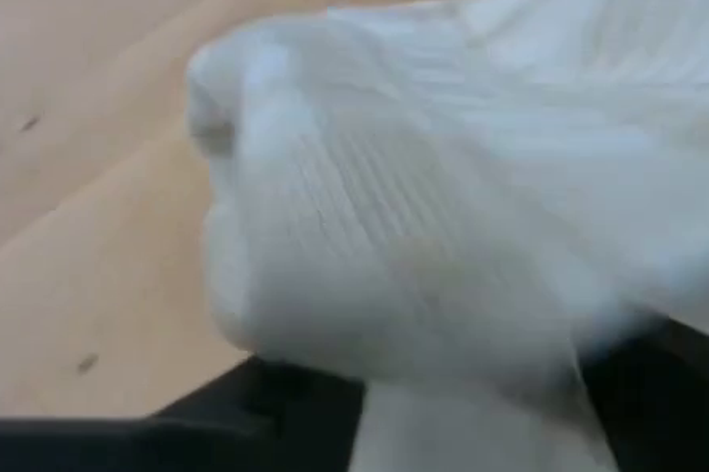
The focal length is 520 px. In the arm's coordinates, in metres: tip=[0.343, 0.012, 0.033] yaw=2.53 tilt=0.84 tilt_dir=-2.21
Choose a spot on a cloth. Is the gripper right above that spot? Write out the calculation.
Cloth: pixel (689, 72)
Going straight down, the gripper lands at: (449, 360)
Gap right in the image ≈ 0.088 m
Gap up in the image ≈ 0.099 m
Image right, in the arm's axes = (cos(yaw), sin(yaw)) = (cos(2.53), sin(2.53)) = (-0.819, 0.574)
Image up, in the arm's axes = (-sin(yaw), cos(yaw)) = (-0.574, -0.819)
Move = gap right * image right + gap up * image up = 0.088 * (-0.819, 0.574) + 0.099 * (-0.574, -0.819) = (-0.129, -0.031) m
New position = tip + move = (0.343, 0.012) + (-0.129, -0.031) = (0.214, -0.019) m
Distance to move = sqrt((-0.129)^2 + (-0.031)^2) = 0.133 m
Lined up (within 0.02 m)? 0.133 >= 0.02, so no
